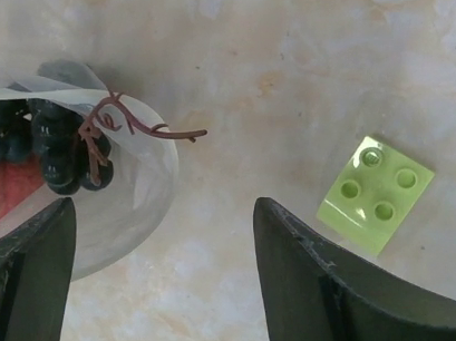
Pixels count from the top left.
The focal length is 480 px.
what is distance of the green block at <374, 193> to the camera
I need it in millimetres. Estimated at 204 millimetres.
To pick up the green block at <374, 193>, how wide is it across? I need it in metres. About 0.031 metres, judging by the image.
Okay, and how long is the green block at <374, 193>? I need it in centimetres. I'd say 4.4 centimetres.
